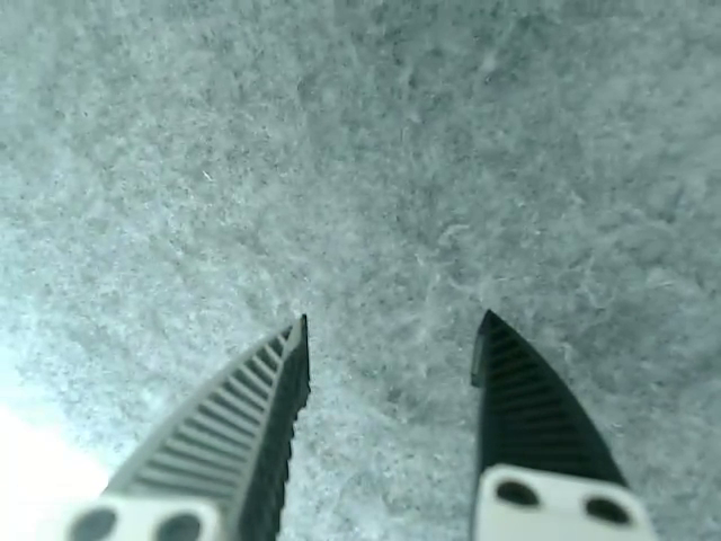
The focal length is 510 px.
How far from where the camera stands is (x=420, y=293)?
0.18 metres

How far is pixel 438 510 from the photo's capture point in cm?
20.7

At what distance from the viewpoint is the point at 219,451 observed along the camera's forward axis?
3.40 inches

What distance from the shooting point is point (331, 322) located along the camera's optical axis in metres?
0.18

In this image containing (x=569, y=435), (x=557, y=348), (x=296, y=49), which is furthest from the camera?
(x=557, y=348)

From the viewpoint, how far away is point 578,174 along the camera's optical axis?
0.551 ft

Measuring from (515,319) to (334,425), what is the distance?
79 mm

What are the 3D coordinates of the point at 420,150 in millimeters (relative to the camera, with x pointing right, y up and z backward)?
(20, 40, -165)

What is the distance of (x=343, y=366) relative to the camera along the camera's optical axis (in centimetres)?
18.8

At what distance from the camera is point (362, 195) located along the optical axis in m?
0.17

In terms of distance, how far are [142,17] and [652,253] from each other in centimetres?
18.2

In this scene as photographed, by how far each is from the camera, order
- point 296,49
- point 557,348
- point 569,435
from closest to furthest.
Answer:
point 569,435
point 296,49
point 557,348

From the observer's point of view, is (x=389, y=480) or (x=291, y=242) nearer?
(x=291, y=242)

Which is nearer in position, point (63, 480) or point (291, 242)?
point (291, 242)

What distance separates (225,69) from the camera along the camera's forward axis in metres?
0.16

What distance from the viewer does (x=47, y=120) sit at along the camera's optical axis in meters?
0.16

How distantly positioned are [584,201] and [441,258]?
51mm

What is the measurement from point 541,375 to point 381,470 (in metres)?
0.12

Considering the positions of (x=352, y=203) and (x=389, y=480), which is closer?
(x=352, y=203)

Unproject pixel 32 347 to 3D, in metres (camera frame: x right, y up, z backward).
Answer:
(-0.118, -0.027, -0.185)

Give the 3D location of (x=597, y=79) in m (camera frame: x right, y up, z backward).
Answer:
(0.075, 0.060, -0.160)

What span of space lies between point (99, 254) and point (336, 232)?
3.22 inches

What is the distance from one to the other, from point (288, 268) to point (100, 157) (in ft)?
0.23
